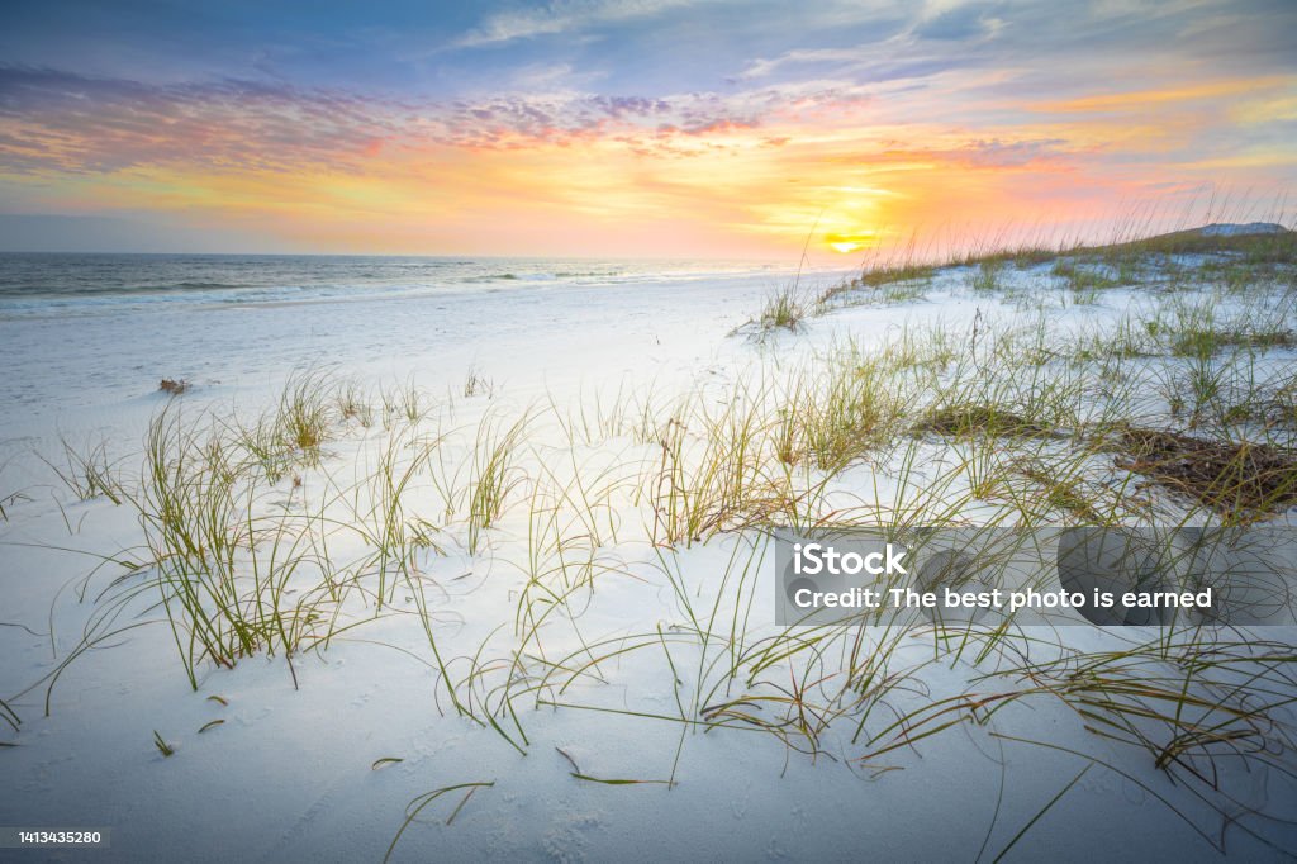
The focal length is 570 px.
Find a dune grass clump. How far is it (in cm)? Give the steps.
Location: (493, 476)
Edge pixels: (473, 552), (525, 414)
Apparent span = sqrt((525 - 473)^2 + (552 - 414)^2) = 147 px
Actual span ≈ 48.0 cm
Depth = focal length * actual span / apparent span = 570 * 48.0 / 147 = 186.1 cm
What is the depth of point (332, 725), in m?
1.061
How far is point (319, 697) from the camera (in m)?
1.107
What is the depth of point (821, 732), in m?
1.040
